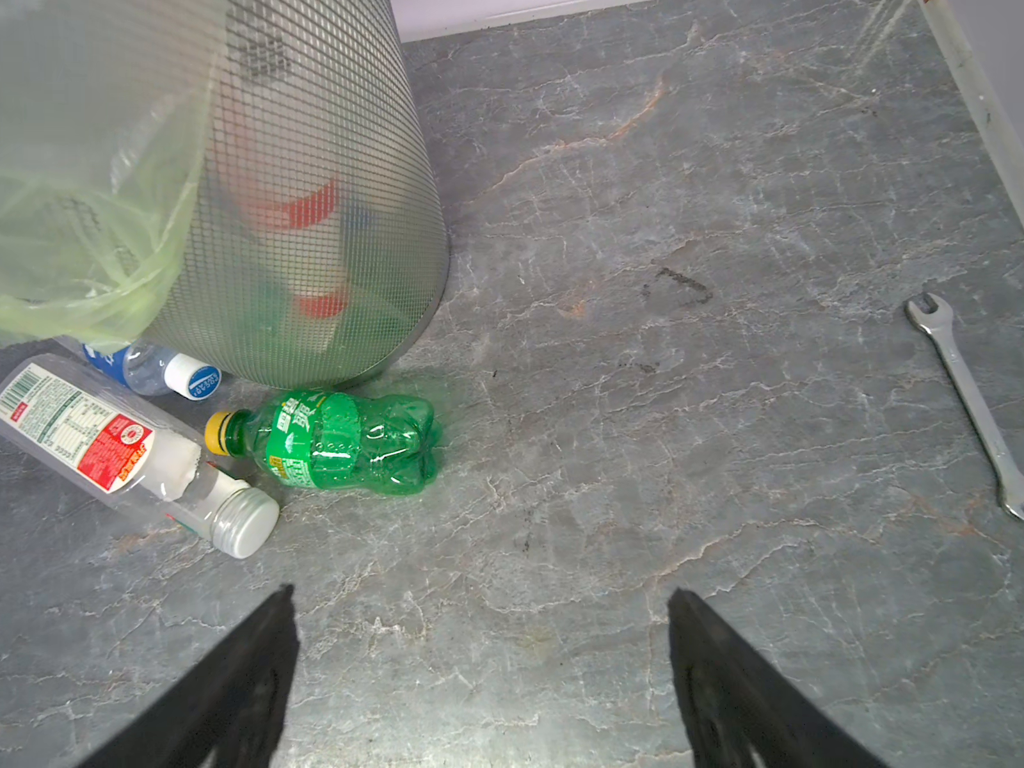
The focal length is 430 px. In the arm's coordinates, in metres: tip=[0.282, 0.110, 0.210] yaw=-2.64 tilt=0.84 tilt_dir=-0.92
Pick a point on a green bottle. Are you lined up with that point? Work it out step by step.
Green bottle: at (318, 438)
Where the gripper would land, going straight down: (536, 576)
Offset right in the image ≈ -0.128 m
Offset up in the image ≈ 0.072 m
Image right, in the arm's axes = (cos(yaw), sin(yaw)) = (cos(-2.64), sin(-2.64)) = (-0.877, -0.481)
Image up, in the arm's axes = (-sin(yaw), cos(yaw)) = (0.481, -0.877)
Move = offset right × image right + offset up × image up = -0.128 × (-0.877, -0.481) + 0.072 × (0.481, -0.877) = (0.147, -0.002) m
New position = tip + move = (0.282, 0.110) + (0.147, -0.002) = (0.429, 0.108) m
Distance to move = √(0.147² + (-0.002)²) = 0.147 m
Lined up (within 0.02 m)? 0.147 ≥ 0.02, so no
